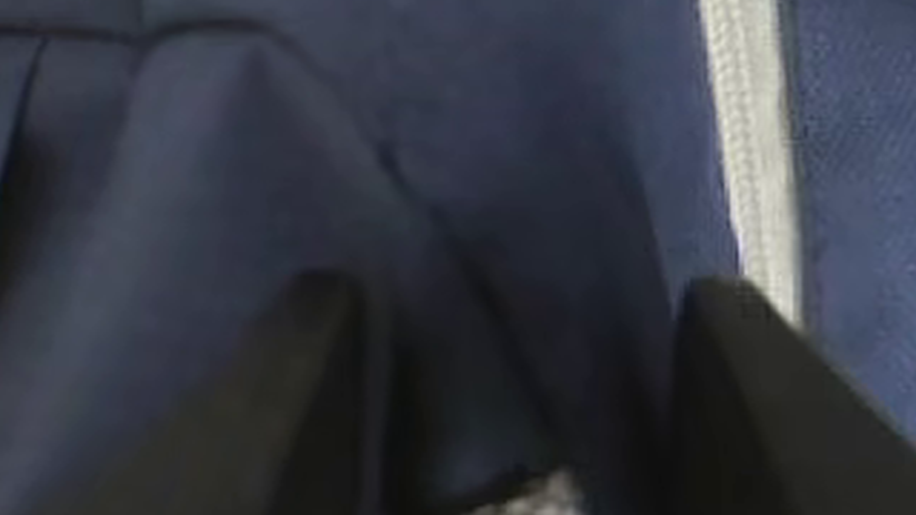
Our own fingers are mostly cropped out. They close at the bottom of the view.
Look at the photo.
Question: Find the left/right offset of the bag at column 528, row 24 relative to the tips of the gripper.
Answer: I'd say 0.1 cm to the left.

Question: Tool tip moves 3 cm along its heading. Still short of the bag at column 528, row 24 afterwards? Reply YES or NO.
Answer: NO

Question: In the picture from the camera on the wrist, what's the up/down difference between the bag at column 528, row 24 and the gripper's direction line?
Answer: The bag at column 528, row 24 is 3.8 cm up.

